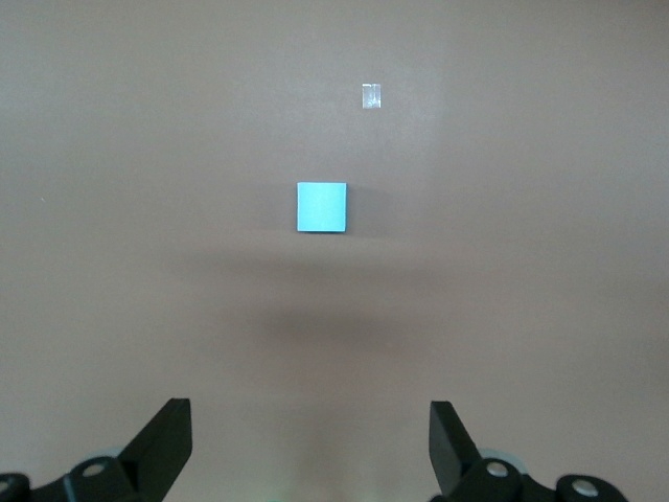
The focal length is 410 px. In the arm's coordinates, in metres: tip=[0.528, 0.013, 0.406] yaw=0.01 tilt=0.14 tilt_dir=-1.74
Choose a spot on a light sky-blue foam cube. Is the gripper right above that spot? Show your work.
Light sky-blue foam cube: pixel (321, 201)
Spot straight below the gripper: (337, 233)
Error right in the picture ≈ -0.017 m
Error up in the picture ≈ 0.050 m
Picture right, in the arm's axes = (cos(yaw), sin(yaw)) = (cos(0.01), sin(0.01)) = (1.000, 0.010)
Picture up, in the arm's axes = (-sin(yaw), cos(yaw)) = (-0.010, 1.000)
Move = error right × picture right + error up × picture up = -0.017 × (1.000, 0.010) + 0.050 × (-0.010, 1.000) = (-0.018, 0.050) m
Target = tip + move = (0.528, 0.013) + (-0.018, 0.050) = (0.510, 0.063) m
Length of the move = √((-0.018)² + 0.050²) = 0.053 m
Lined up (within 0.02 m)? 0.053 ≥ 0.02, so no
